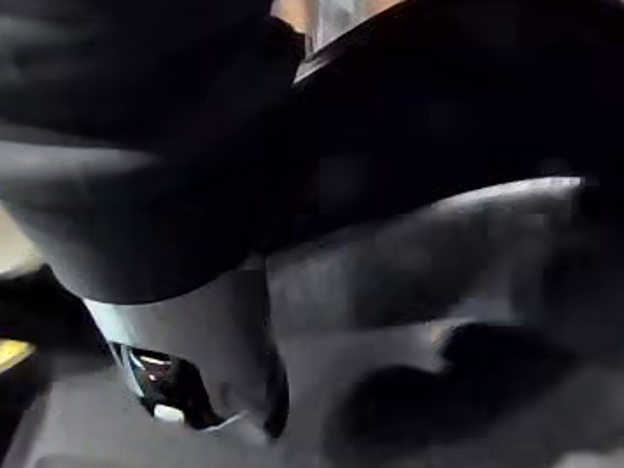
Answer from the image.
I'd like to know the distance between the surface at (561, 309) and the surface at (442, 339).
3.1 centimetres.
How much distance separates the camera from the surface at (148, 267)?
7.2 centimetres.
Is the surface at (584, 35) or is the surface at (386, 426) the farther one from the camera?
The surface at (386, 426).
Depth estimate for the surface at (598, 467), please.
12.2 centimetres.
dist the surface at (584, 35) to the surface at (486, 277)?
6.5 centimetres.
